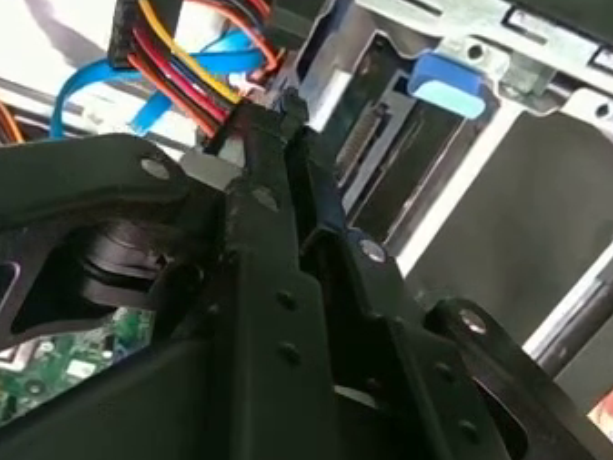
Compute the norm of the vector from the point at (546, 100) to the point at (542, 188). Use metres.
0.080 metres
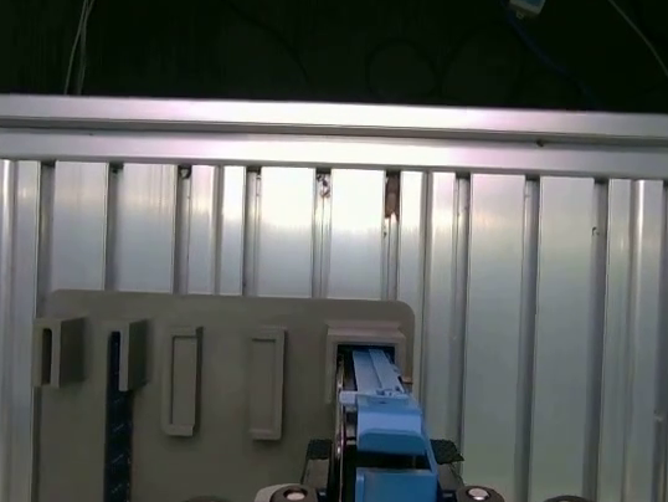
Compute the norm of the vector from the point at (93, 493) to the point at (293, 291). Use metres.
0.160 metres
